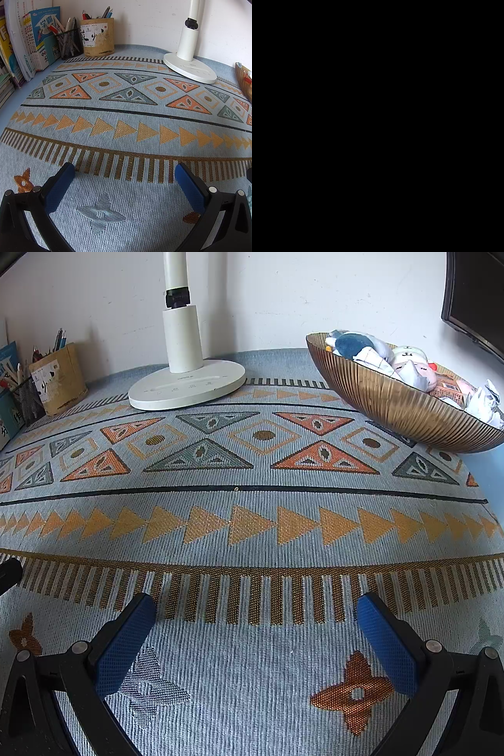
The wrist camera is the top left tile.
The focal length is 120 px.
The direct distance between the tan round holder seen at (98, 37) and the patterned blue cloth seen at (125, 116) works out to twenty-five centimetres.
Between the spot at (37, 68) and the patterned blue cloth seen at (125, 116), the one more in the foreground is the patterned blue cloth seen at (125, 116).
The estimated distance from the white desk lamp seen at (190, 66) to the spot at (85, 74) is twenty-five centimetres.
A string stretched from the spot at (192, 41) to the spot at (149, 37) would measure fourteen centimetres.
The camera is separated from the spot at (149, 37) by thirty centimetres.
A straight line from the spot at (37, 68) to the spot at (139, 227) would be forty-three centimetres long.
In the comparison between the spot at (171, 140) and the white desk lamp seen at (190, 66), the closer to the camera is the spot at (171, 140).
